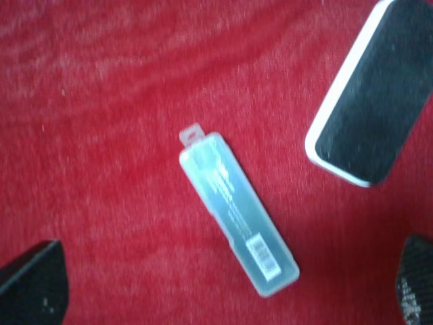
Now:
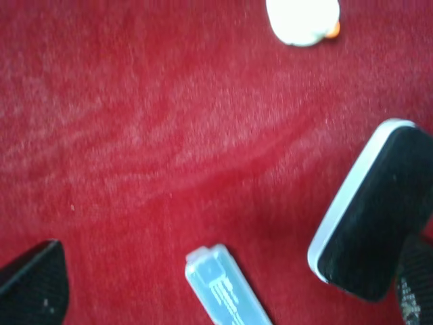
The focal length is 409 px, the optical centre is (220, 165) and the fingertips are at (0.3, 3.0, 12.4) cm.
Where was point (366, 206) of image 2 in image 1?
[364, 78]
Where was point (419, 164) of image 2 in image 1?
[418, 34]
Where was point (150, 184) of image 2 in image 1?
[142, 69]
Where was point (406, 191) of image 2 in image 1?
[406, 61]
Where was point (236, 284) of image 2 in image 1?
[232, 171]
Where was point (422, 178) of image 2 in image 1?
[421, 48]
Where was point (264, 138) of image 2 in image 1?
[259, 20]
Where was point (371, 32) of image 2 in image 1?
out of view
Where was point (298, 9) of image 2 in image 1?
out of view
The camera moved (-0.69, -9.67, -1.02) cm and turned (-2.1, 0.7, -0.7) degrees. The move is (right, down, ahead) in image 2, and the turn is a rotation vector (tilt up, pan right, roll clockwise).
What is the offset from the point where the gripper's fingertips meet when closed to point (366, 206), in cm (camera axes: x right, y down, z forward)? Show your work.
Match in image 1: (364, 78)
Lens distortion: small
Corrected for the turn = (364, 78) rotated by (2.1, -0.7, 0.7) degrees = (361, 64)
Parallax in y = 64 - 206 = -142 px
Pixels from centre = 64 - 165 = -101 px
Depth = (focal length * move down - pixels from centre * move ahead) / parallax = (409 * (-9.67) - (-101) * (-1.02)) / (-142) = (-3955.03 - 103.02) / (-142) = -4058.05 / (-142) = 28.6 cm
Right of the camera = (x - centre x) * depth / focal length = (366 - 220) * 28.6 / 409 = 10.2 cm
Down from the camera = (y - centre y) * depth / focal length = (206 - 165) * 28.6 / 409 = 2.9 cm
From the fingertips = (right, down, depth) - fingertips = (10.2, 2.9, 28.6) - (0.3, 3.0, 12.4) = (9.9, -0.1, 16.2) cm
Between the fingers? no
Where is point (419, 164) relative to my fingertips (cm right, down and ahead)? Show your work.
Match in image 1: (418, 34)
Lens distortion: small
Corrected for the turn = (418, 34) rotated by (2.1, -0.7, 0.7) degrees = (416, 21)
Parallax in y = 21 - 164 = -143 px
Pixels from centre = 21 - 165 = -144 px
Depth = (focal length * move down - pixels from centre * move ahead) / parallax = (409 * (-9.67) - (-144) * (-1.02)) / (-143) = (-3955.03 - 146.88) / (-143) = -4101.91 / (-143) = 28.7 cm
Right of the camera: about 13.8 cm
Down from the camera: about 0.0 cm
From the fingertips = (right, down, depth) - fingertips = (13.8, 0.0, 28.7) - (0.3, 3.0, 12.4) = (13.5, -3.0, 16.3) cm
Between the fingers? no
